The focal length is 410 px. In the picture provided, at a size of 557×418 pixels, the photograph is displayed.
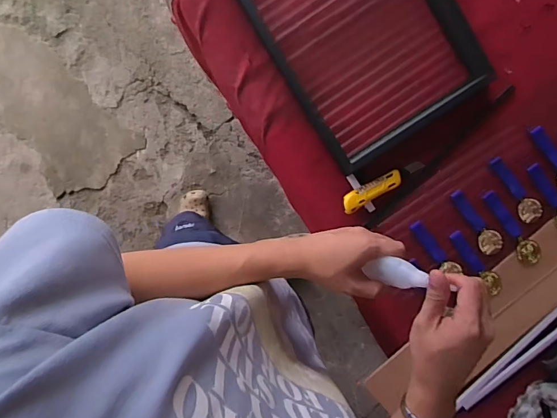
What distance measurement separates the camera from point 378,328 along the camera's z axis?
0.977 metres

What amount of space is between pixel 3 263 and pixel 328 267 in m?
0.310

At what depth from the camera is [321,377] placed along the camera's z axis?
0.515m

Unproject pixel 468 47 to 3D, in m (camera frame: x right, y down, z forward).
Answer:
(0.353, -0.301, 0.749)

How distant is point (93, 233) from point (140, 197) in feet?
3.887

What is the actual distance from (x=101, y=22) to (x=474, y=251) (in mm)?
1360

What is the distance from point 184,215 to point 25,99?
0.923 m

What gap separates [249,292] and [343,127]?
45.5cm

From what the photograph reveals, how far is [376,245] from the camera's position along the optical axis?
473mm

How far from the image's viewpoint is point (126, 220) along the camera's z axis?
146.1 centimetres

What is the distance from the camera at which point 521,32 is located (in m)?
0.777

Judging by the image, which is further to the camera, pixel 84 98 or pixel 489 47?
pixel 84 98

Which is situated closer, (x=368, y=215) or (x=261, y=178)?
(x=368, y=215)

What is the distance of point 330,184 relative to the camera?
78.2 cm

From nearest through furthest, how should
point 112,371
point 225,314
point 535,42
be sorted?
point 112,371 < point 225,314 < point 535,42

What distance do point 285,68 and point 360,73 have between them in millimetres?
169

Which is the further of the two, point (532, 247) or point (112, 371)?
point (532, 247)

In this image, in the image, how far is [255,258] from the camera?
46.5 cm

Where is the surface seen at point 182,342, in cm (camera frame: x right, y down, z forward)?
(-6.7, 9.2, 29.0)

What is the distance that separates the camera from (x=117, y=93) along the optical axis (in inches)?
55.65

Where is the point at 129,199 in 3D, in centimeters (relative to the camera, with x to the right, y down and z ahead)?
(-52.8, -3.7, 145.7)

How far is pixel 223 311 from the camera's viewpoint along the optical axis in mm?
361

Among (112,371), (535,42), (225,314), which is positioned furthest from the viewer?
(535,42)
